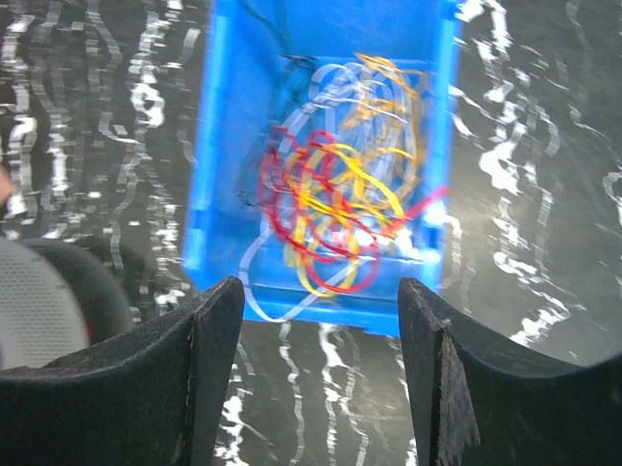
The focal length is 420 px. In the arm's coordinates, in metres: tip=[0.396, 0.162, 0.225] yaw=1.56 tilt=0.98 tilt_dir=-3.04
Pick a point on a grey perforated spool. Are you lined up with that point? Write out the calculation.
Grey perforated spool: pixel (0, 293)
Going straight down, the gripper lands at: (364, 282)
Error right in the image ≈ -0.273 m
Error up in the image ≈ -0.008 m
Image right, in the arm's axes = (cos(yaw), sin(yaw)) = (cos(1.56), sin(1.56)) = (0.011, 1.000)
Image up, in the arm's axes = (-sin(yaw), cos(yaw)) = (-1.000, 0.011)
Move = error right × image right + error up × image up = -0.273 × (0.011, 1.000) + (-0.008) × (-1.000, 0.011) = (0.005, -0.273) m
New position = tip + move = (0.396, 0.162) + (0.005, -0.273) = (0.401, -0.111) m
Length of the move = √(0.005² + (-0.273)²) = 0.273 m
Lined up (within 0.02 m)? 0.273 ≥ 0.02, so no
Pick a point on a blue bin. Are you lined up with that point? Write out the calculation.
Blue bin: pixel (397, 29)
Going straight down, the gripper lands at: (364, 282)
Error right in the image ≈ 0.031 m
Error up in the image ≈ 0.182 m
Image right, in the arm's axes = (cos(yaw), sin(yaw)) = (cos(1.56), sin(1.56)) = (0.011, 1.000)
Image up, in the arm's axes = (-sin(yaw), cos(yaw)) = (-1.000, 0.011)
Move = error right × image right + error up × image up = 0.031 × (0.011, 1.000) + 0.182 × (-1.000, 0.011) = (-0.182, 0.033) m
New position = tip + move = (0.396, 0.162) + (-0.182, 0.033) = (0.214, 0.195) m
Length of the move = √((-0.182)² + 0.033²) = 0.185 m
Lined up (within 0.02 m)? 0.185 ≥ 0.02, so no
